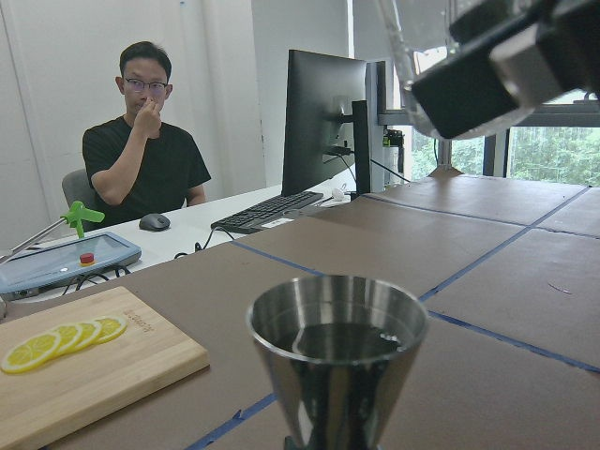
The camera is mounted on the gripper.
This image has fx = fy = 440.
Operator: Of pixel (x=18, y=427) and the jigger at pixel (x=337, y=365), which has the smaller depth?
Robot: jigger at pixel (x=337, y=365)
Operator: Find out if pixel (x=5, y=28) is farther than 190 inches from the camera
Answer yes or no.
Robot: No.
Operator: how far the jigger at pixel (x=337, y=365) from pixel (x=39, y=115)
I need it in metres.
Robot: 2.58
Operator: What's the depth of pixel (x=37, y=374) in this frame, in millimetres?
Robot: 422
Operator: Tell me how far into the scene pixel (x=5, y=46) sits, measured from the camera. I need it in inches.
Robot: 82
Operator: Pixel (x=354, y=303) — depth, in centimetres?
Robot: 16
